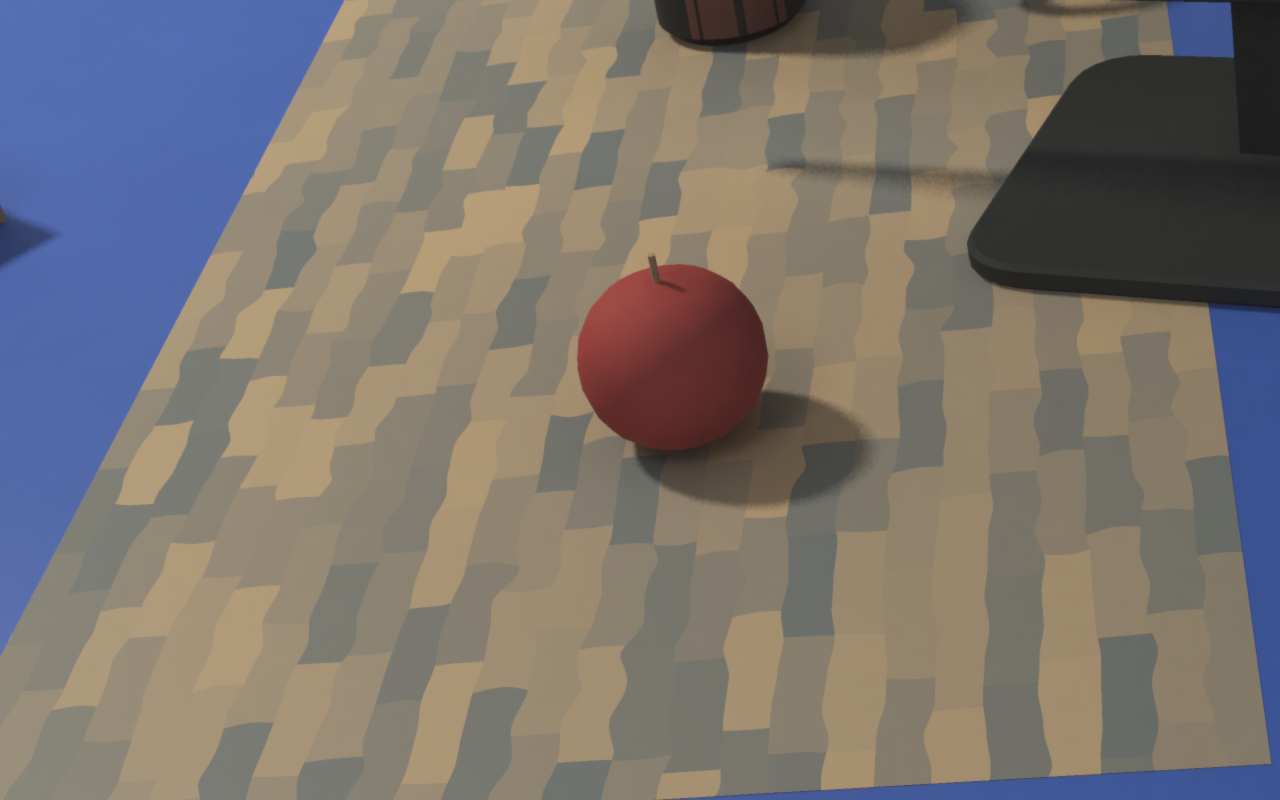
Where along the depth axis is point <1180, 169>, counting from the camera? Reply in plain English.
I'd say 91.5 centimetres.
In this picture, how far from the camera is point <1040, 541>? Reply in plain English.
The depth is 75.7 centimetres.
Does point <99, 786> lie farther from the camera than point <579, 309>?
no
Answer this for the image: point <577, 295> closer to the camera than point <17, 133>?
yes
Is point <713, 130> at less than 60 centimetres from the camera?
no
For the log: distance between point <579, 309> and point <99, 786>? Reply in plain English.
Looks like 27.8 centimetres.
